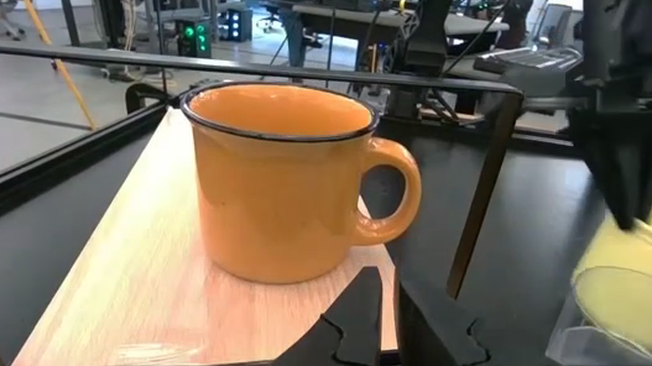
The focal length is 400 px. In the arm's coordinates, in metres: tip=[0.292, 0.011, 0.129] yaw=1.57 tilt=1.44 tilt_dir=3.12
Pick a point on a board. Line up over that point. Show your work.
Board: pixel (114, 299)
Where the gripper would land: below the picture
Gap right in the picture ≈ -0.127 m
Gap up in the picture ≈ 0.081 m
Picture right, in the arm's axes = (cos(yaw), sin(yaw)) = (cos(1.57), sin(1.57)) = (0.001, 1.000)
Picture up, in the arm's axes = (-sin(yaw), cos(yaw)) = (-1.000, 0.001)
Move = gap right · picture right + gap up · picture up = -0.127 · (0.001, 1.000) + 0.081 · (-1.000, 0.001) = (-0.081, -0.127) m
Goal = tip + move = (0.292, 0.011) + (-0.081, -0.127) = (0.211, -0.116) m
Distance to move = √((-0.081)² + (-0.127)²) = 0.151 m
Already lined up (within 0.02 m)? 0.151 ≥ 0.02, so no
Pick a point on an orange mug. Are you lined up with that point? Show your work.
Orange mug: pixel (282, 177)
Where the gripper would land: below the picture
Gap right in the picture ≈ -0.042 m
Gap up in the picture ≈ 0.096 m
Picture right, in the arm's axes = (cos(yaw), sin(yaw)) = (cos(1.57), sin(1.57)) = (0.001, 1.000)
Picture up, in the arm's axes = (-sin(yaw), cos(yaw)) = (-1.000, 0.001)
Move = gap right · picture right + gap up · picture up = -0.042 · (0.001, 1.000) + 0.096 · (-1.000, 0.001) = (-0.096, -0.042) m
Goal = tip + move = (0.292, 0.011) + (-0.096, -0.042) = (0.196, -0.031) m
Distance to move = √((-0.096)² + (-0.042)²) = 0.105 m
Lined up (within 0.02 m)? 0.105 ≥ 0.02, so no
